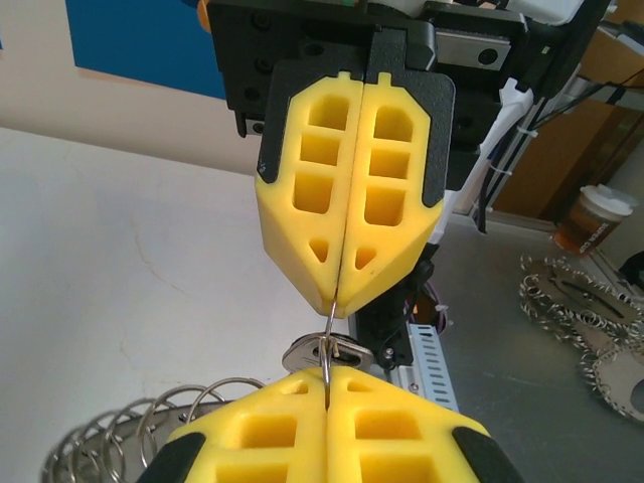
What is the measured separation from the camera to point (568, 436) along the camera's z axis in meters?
0.479

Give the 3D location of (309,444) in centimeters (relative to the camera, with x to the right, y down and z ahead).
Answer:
(-0.2, 3.1, 6.1)

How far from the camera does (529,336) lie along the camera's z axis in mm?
597

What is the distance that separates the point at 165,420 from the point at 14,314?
215mm

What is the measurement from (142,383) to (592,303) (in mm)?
689

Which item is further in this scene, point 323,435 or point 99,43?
point 99,43

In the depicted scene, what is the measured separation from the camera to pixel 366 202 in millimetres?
107

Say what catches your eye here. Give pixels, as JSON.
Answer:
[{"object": "thin wire keyring", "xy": [328, 342]}]

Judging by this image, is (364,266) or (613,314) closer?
(364,266)

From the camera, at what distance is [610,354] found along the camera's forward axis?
1.895ft

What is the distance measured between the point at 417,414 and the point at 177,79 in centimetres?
72.9

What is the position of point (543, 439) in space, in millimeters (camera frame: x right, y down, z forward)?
(264, 237, 468)

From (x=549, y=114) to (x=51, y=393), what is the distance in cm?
82.2

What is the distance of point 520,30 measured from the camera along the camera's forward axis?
123 millimetres

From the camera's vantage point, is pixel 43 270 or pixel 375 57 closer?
pixel 375 57

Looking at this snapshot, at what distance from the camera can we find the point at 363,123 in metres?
0.107

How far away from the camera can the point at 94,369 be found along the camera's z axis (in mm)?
409

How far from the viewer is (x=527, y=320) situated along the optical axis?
0.624m
